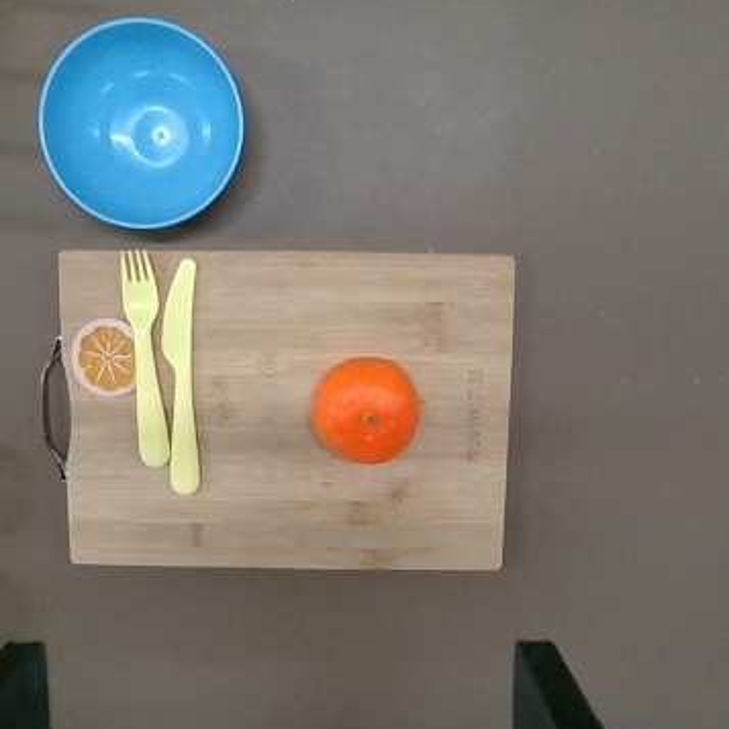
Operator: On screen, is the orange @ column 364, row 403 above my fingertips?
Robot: Yes
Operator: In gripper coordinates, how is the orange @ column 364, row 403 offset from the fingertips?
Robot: Right 1 in, up 0 in, forward 14 in
